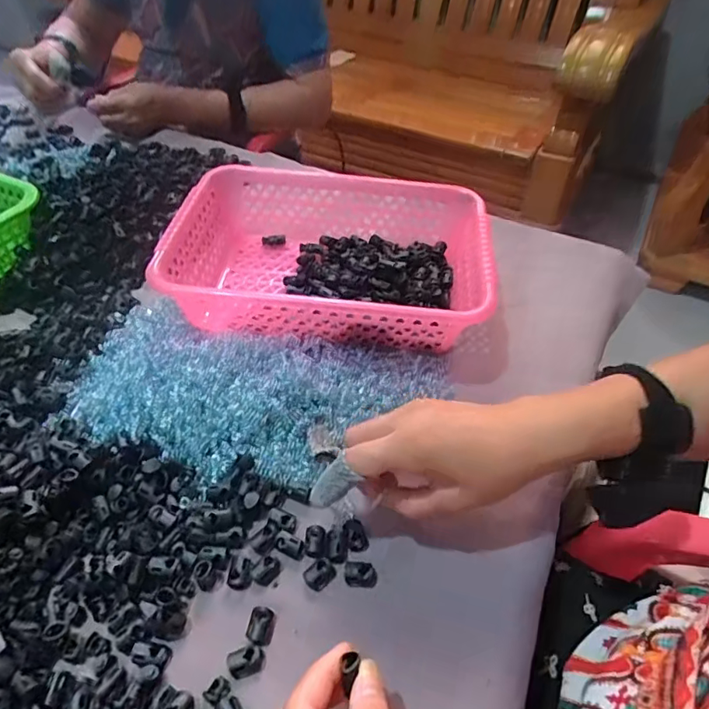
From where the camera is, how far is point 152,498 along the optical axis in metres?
0.372

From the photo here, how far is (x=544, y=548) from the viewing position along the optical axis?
1.180 feet

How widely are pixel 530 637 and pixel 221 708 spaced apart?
0.629 feet

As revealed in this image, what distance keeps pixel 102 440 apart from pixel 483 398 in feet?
1.060

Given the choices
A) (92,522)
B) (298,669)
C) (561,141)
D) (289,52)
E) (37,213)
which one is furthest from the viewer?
(561,141)

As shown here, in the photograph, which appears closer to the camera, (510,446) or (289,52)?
(510,446)

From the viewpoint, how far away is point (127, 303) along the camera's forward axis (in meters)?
0.532

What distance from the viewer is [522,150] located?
139.6 cm

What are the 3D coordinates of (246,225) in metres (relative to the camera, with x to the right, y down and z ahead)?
(-0.129, -0.154, 0.606)

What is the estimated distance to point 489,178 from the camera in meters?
1.295

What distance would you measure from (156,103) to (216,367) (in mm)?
659

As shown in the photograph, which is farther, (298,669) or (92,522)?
(92,522)

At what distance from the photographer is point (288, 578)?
0.348m

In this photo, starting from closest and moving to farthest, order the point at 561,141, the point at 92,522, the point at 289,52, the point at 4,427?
the point at 92,522 → the point at 4,427 → the point at 289,52 → the point at 561,141

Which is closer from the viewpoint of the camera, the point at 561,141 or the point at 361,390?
the point at 361,390

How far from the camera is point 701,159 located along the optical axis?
1.098 metres

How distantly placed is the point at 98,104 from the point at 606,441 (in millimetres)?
869

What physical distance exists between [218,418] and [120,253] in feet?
0.898

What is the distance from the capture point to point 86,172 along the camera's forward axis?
624 mm

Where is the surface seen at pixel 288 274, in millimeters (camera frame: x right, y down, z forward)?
(-75, -90, 574)

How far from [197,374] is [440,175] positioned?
1.194 metres

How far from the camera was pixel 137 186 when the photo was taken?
0.625 m

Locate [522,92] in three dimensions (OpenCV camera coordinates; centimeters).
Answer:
(54.6, -85.2, 165.7)
